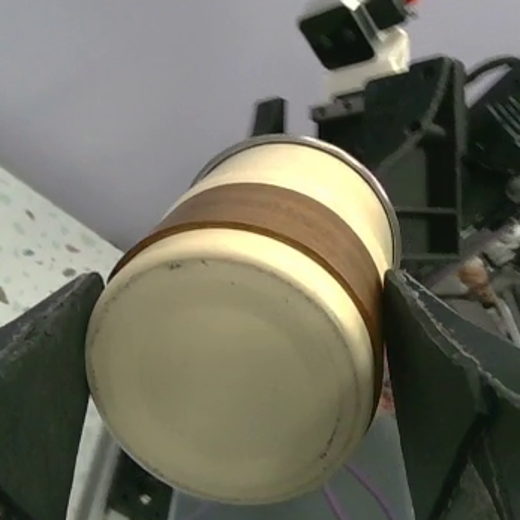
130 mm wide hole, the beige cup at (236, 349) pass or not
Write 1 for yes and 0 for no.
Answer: 1
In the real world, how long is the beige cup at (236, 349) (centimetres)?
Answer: 10.2 cm
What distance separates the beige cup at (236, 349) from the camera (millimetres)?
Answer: 117 mm
